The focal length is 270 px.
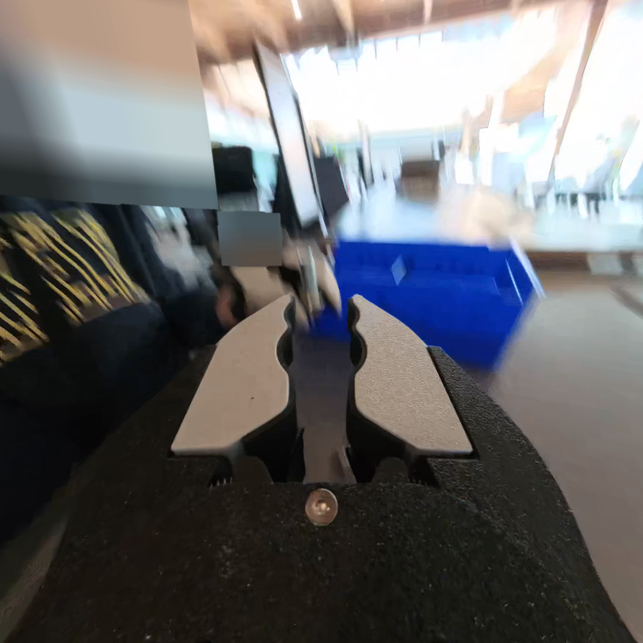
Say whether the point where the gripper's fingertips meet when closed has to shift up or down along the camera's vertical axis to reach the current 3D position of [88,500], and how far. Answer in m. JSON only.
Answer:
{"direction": "down", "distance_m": 0.046}

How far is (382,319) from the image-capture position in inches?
4.19

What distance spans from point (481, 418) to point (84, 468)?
29.7 cm

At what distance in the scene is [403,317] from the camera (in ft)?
1.013

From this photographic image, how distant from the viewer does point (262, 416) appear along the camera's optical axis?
0.226 ft

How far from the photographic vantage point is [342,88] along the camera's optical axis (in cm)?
415.8

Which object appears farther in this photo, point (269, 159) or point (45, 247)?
point (269, 159)

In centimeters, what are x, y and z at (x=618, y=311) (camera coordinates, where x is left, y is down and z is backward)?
(-42.7, -1.4, -38.8)

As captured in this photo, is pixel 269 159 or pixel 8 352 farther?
pixel 269 159

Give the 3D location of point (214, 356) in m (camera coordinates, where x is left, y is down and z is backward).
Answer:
(0.035, 0.011, -0.088)

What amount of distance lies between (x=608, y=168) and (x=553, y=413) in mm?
5363

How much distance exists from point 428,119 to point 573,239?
188.11 inches

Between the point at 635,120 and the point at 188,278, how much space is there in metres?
6.038

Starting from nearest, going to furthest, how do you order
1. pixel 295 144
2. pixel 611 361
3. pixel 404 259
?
pixel 611 361
pixel 404 259
pixel 295 144

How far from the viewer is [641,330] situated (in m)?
0.346

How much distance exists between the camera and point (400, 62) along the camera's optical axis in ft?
13.042

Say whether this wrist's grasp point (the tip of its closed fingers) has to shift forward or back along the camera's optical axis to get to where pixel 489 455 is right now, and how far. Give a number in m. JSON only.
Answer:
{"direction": "back", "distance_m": 0.082}

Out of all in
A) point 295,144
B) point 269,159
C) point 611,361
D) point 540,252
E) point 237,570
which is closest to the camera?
point 237,570

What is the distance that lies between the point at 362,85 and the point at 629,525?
5.452 m

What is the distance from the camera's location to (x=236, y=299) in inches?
8.92

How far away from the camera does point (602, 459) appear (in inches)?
8.01

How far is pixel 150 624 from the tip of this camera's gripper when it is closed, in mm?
120

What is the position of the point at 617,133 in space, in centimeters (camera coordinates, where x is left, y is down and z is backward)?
(-403.1, -255.9, -367.1)

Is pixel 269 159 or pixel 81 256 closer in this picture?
pixel 81 256

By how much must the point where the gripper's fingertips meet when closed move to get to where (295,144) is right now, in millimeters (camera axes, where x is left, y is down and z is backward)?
(63, -418, -512)

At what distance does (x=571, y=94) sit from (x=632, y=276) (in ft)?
17.789

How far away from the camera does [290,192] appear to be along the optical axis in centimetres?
60.3
